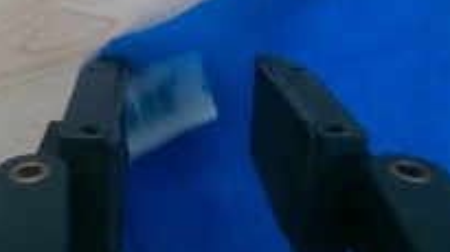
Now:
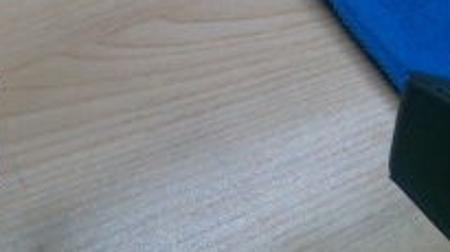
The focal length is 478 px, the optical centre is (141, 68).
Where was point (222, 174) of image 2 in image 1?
out of view
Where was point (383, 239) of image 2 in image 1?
out of view
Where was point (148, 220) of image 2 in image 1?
out of view
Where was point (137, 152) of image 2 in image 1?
out of view
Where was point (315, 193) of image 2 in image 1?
out of view
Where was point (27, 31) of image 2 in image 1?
out of view
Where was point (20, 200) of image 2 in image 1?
out of view
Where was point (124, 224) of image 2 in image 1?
out of view
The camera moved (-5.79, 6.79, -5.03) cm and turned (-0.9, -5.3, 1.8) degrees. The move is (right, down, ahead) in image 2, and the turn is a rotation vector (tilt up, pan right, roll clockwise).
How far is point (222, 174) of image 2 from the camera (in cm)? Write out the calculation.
Match in image 1: out of view, so can't triangulate
Estimated depth ≈ 13.4 cm
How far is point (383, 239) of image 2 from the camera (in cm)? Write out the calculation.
Match in image 1: out of view, so can't triangulate
Estimated depth ≈ 12.4 cm
